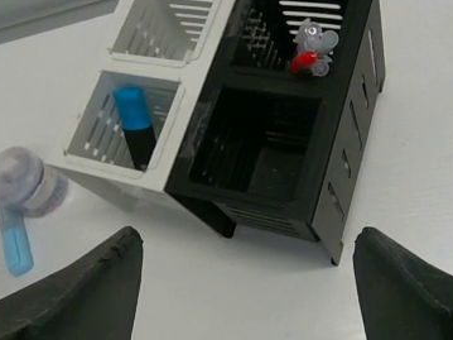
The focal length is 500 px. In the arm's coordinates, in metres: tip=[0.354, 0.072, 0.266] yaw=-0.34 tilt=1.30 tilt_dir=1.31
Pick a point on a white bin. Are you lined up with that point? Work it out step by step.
White bin: at (115, 182)
Where the gripper would land, going straight down: (351, 338)
Error right in the image ≈ -0.153 m
Error up in the image ≈ 0.106 m
Image right, in the arm's axes = (cos(yaw), sin(yaw)) = (cos(-0.34), sin(-0.34)) = (0.943, -0.333)
Image up, in the arm's axes = (-sin(yaw), cos(yaw)) = (0.333, 0.943)
Move = error right × image right + error up × image up = -0.153 × (0.943, -0.333) + 0.106 × (0.333, 0.943) = (-0.109, 0.151) m
Target = tip + move = (0.354, 0.072) + (-0.109, 0.151) = (0.245, 0.223) m
Length of the move = √((-0.109)² + 0.151²) = 0.186 m
Lined up (within 0.02 m)? 0.186 ≥ 0.02, so no
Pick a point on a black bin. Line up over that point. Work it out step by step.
Black bin: at (348, 145)
Where the gripper would land, going straight down: (351, 338)
Error right in the image ≈ 0.019 m
Error up in the image ≈ 0.127 m
Image right, in the arm's axes = (cos(yaw), sin(yaw)) = (cos(-0.34), sin(-0.34)) = (0.943, -0.333)
Image up, in the arm's axes = (-sin(yaw), cos(yaw)) = (0.333, 0.943)
Move = error right × image right + error up × image up = 0.019 × (0.943, -0.333) + 0.127 × (0.333, 0.943) = (0.060, 0.113) m
Target = tip + move = (0.354, 0.072) + (0.060, 0.113) = (0.414, 0.185) m
Length of the move = √(0.060² + 0.113²) = 0.128 m
Lined up already (within 0.02 m)? 0.128 ≥ 0.02, so no
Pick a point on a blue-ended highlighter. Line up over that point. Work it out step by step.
Blue-ended highlighter: at (133, 113)
Where the gripper would land, going straight down: (351, 338)
Error right in the image ≈ -0.149 m
Error up in the image ≈ 0.171 m
Image right, in the arm's axes = (cos(yaw), sin(yaw)) = (cos(-0.34), sin(-0.34)) = (0.943, -0.333)
Image up, in the arm's axes = (-sin(yaw), cos(yaw)) = (0.333, 0.943)
Move = error right × image right + error up × image up = -0.149 × (0.943, -0.333) + 0.171 × (0.333, 0.943) = (-0.084, 0.211) m
Target = tip + move = (0.354, 0.072) + (-0.084, 0.211) = (0.270, 0.283) m
Length of the move = √((-0.084)² + 0.211²) = 0.227 m
Lined up already (within 0.02 m)? 0.227 ≥ 0.02, so no
